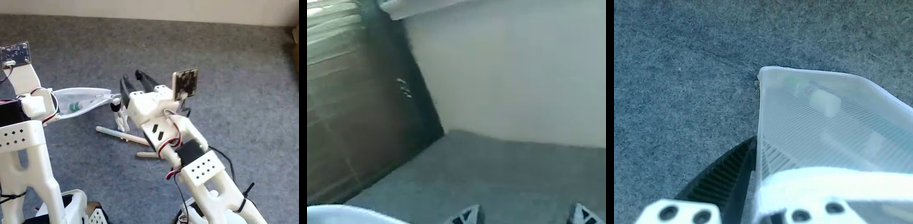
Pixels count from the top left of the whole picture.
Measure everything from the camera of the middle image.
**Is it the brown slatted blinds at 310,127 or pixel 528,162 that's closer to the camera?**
pixel 528,162

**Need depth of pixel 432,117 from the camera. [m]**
0.762 m

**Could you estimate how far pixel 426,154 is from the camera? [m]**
0.700 m

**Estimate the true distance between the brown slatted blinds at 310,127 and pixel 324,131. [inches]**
0.9 in

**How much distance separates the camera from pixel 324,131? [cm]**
67.5 cm

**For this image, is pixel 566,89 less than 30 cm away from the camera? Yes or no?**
no

